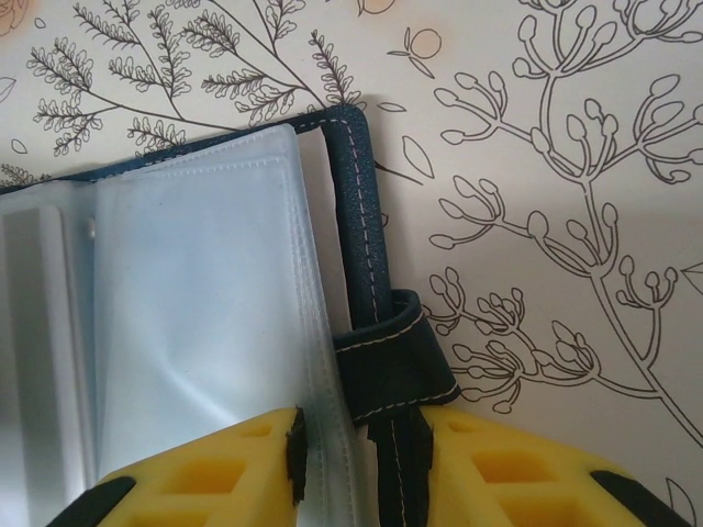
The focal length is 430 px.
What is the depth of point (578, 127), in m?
0.09
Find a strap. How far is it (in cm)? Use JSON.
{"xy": [393, 368], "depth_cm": 8.7}
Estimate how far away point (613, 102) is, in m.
0.09
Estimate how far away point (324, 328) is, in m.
0.09
